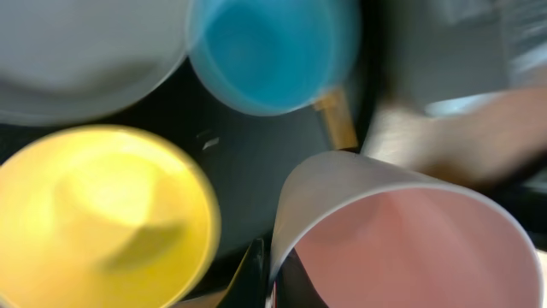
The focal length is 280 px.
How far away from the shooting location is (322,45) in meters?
0.220

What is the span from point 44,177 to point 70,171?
1.5cm

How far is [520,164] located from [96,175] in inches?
16.86

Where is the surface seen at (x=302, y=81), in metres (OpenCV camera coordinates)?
(0.023, -0.058, 0.220)

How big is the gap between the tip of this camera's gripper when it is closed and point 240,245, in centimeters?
14.4

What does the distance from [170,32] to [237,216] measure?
143 millimetres

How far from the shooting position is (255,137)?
21.8 cm

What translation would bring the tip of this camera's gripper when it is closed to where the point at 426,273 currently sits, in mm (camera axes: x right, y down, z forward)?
(72, 22, 33)

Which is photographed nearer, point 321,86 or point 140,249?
point 140,249

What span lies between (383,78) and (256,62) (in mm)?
113

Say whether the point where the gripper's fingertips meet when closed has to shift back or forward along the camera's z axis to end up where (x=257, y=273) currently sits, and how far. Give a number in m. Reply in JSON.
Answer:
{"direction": "back", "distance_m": 0.027}

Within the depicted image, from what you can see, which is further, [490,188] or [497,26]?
[490,188]

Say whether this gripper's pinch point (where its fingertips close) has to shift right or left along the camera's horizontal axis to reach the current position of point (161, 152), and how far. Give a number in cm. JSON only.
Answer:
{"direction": "left", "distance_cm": 7.4}

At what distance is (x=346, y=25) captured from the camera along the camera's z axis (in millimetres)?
223

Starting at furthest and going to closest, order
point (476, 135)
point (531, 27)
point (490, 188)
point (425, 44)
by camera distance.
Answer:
point (490, 188) → point (476, 135) → point (425, 44) → point (531, 27)

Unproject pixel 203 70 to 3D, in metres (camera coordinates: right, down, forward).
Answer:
(-0.050, -0.060, 0.198)

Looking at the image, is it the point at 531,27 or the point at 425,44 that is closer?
the point at 531,27

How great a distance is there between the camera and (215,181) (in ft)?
0.707

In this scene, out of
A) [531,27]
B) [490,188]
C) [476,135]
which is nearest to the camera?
[531,27]

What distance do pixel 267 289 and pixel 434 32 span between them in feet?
0.772

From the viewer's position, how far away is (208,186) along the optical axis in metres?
0.214

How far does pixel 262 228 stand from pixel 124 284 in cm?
10.7

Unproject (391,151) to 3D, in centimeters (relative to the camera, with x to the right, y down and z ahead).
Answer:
(11.1, -0.3, 26.1)

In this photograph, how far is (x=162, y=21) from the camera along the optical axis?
7.22 inches

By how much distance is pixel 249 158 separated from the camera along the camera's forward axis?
0.721 feet

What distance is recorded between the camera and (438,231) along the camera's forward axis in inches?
5.01

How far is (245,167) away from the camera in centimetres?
22.0
